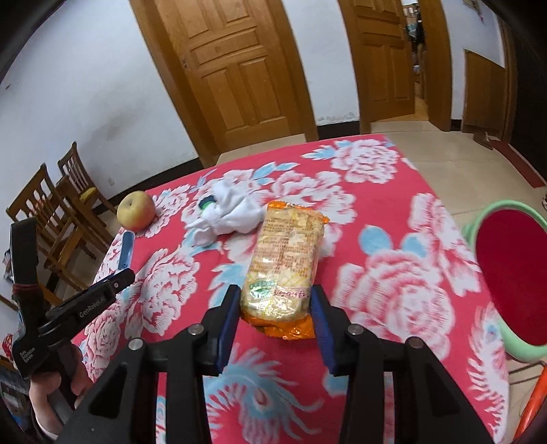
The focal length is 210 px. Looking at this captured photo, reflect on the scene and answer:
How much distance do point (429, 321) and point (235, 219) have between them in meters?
0.208

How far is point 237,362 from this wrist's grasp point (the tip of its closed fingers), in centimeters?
7.5

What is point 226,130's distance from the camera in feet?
5.325

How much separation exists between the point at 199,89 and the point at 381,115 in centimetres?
161.4

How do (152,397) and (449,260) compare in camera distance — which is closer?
(152,397)

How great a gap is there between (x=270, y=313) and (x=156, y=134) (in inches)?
72.77

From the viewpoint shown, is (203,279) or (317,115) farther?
(317,115)

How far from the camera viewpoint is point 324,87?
1.168 meters

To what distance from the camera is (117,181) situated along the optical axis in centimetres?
169.5

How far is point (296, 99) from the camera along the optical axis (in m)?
1.386

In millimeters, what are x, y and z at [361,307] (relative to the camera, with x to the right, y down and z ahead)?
(71, 56, 154)

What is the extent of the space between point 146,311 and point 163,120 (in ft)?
5.477

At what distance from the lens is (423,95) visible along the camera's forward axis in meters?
1.697

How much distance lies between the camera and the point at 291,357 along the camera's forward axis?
14.2 cm

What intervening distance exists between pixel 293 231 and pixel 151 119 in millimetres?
1792

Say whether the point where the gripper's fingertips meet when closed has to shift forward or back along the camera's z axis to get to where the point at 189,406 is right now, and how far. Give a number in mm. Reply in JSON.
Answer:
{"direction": "back", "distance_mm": 90}

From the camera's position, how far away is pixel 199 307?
0.192 metres

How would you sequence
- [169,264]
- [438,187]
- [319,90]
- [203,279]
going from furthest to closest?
[319,90]
[438,187]
[169,264]
[203,279]

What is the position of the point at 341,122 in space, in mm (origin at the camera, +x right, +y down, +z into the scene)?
(515, -877, 1371)

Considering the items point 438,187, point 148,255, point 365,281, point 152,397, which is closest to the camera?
point 152,397

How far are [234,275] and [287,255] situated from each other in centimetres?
10.0

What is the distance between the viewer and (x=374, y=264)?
0.175 meters

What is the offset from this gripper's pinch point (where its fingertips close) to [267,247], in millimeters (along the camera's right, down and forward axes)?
(-6, -30, 3)

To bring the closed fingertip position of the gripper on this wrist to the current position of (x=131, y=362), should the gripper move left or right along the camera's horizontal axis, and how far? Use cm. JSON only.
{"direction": "left", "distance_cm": 5.1}

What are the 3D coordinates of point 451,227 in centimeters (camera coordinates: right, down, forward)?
(19.3, -1.1, 16.9)

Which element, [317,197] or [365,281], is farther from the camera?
[317,197]

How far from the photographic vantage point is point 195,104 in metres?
1.375
